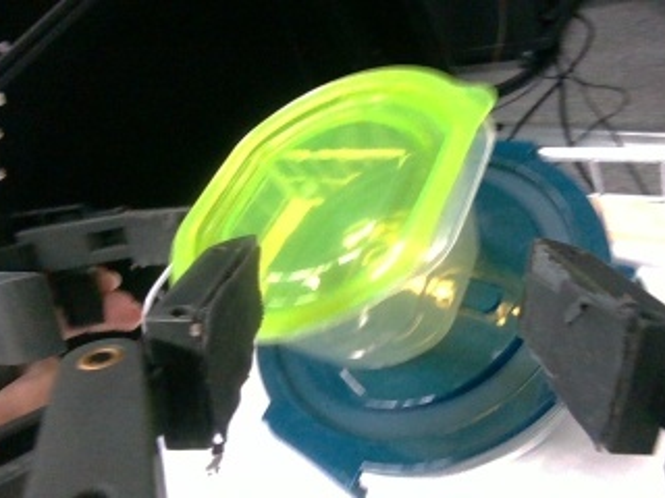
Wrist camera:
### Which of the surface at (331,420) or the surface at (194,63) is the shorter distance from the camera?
surface at (331,420)

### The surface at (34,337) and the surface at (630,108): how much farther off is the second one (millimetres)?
1177

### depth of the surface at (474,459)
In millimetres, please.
133

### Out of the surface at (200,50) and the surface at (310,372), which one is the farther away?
surface at (200,50)

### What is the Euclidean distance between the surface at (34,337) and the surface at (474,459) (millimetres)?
129

